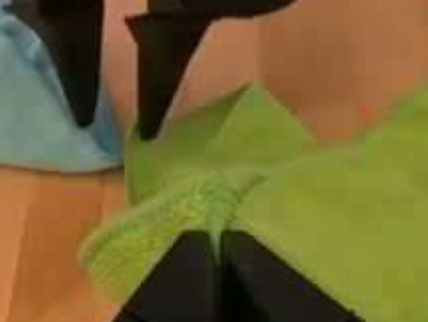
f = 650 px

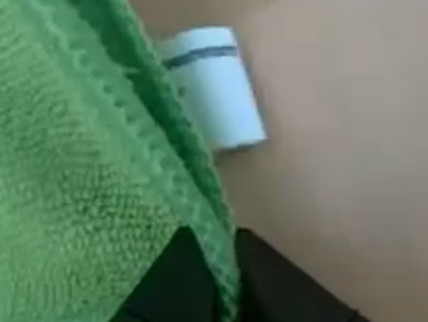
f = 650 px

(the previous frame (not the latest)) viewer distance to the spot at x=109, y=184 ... 35.8 cm
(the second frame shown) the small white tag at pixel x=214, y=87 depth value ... 10.9 cm
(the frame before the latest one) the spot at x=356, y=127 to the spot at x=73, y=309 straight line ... 16.7 cm
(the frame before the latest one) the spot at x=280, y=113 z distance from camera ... 34.4 cm
